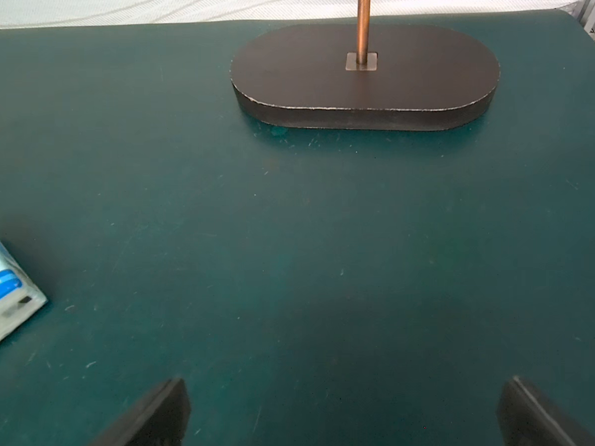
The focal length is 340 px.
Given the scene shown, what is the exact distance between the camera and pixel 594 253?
0.19m

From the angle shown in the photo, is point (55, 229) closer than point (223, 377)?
No

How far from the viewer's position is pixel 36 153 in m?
0.28

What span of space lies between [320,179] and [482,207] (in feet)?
0.37

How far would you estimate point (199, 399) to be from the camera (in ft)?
0.55

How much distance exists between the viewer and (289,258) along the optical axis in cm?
20.8

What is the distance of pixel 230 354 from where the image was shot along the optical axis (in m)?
0.18

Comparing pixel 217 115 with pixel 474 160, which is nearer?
pixel 474 160

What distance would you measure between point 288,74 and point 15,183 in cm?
22.0

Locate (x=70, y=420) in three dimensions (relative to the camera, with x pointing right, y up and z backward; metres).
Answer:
(-0.104, -0.086, -0.169)

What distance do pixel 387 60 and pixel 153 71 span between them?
0.755 ft

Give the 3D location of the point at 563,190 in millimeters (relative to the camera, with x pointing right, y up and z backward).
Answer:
(188, 21, -218)

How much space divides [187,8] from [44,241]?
0.29m

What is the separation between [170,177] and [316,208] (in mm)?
113

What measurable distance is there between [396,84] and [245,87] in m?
0.12

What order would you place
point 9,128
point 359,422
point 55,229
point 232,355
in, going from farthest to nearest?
point 9,128 > point 55,229 > point 232,355 > point 359,422

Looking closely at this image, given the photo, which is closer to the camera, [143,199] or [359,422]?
[359,422]

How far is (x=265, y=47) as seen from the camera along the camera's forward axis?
1.035 feet

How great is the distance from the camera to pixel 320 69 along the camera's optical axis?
11.27 inches

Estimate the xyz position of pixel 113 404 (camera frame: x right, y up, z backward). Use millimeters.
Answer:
(-87, -81, -171)

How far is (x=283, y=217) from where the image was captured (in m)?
0.23

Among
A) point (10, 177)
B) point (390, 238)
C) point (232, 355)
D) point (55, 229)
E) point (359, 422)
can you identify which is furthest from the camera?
point (10, 177)

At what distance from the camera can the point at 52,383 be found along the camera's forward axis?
180 millimetres
